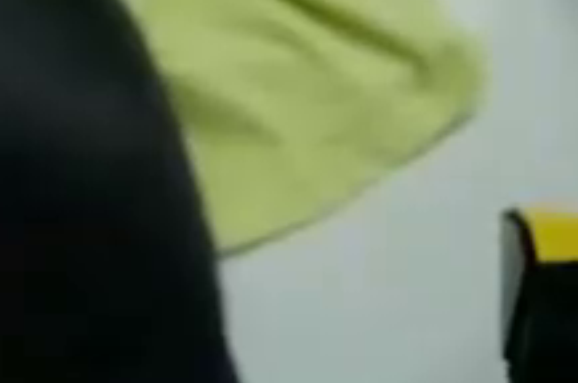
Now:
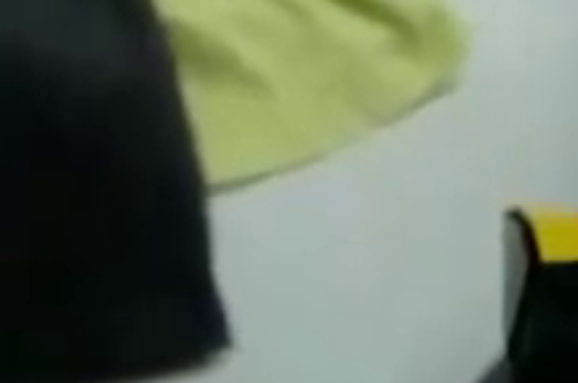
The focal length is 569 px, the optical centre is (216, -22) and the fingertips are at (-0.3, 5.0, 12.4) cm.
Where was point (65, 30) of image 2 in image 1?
[63, 103]
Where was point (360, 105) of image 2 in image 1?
[375, 148]
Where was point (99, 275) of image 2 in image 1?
[110, 351]
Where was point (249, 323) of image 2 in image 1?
out of view
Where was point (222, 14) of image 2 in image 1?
[229, 62]
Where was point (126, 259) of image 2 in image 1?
[137, 334]
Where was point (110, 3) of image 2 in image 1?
[109, 61]
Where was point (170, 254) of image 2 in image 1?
[181, 325]
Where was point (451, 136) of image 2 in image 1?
[468, 171]
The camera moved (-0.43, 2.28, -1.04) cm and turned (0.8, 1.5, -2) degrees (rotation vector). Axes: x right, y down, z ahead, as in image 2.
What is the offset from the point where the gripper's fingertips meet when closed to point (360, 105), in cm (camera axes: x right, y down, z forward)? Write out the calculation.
In image 1: (375, 148)
Lens distortion: too large to triangulate
Estimated depth ≈ 24.3 cm
Right of the camera ≈ 6.4 cm
Down from the camera ≈ 5.6 cm
Offset = (right, down, depth) - fingertips = (6.4, 5.6, 24.3) - (-0.3, 5.0, 12.4) = (6.7, 0.6, 11.9) cm
Between the fingers? no
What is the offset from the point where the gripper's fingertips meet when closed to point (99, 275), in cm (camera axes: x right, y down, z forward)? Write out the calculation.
In image 1: (110, 351)
Lens distortion: too large to triangulate
Estimated depth ≈ 14.2 cm
Right of the camera ≈ -3.3 cm
Down from the camera ≈ 8.4 cm
Offset = (right, down, depth) - fingertips = (-3.3, 8.4, 14.2) - (-0.3, 5.0, 12.4) = (-3.0, 3.4, 1.8) cm
Between the fingers? no
